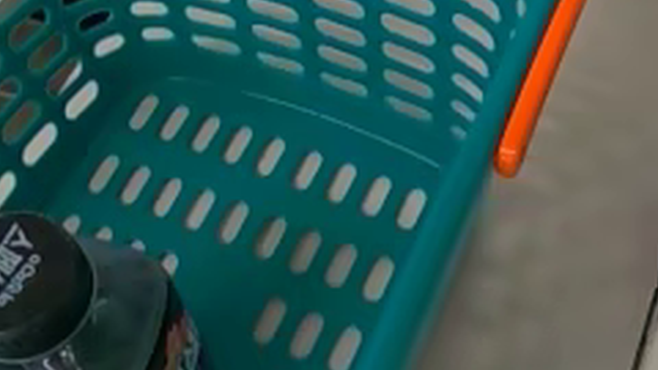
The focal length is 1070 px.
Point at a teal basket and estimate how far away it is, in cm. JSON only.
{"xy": [234, 20], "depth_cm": 49.8}
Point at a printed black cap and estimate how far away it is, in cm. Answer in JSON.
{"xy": [39, 272], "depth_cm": 30.5}
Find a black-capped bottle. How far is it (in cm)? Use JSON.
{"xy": [80, 363], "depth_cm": 32.1}
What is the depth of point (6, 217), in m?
0.316
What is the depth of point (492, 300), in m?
0.468
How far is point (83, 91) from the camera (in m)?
0.509
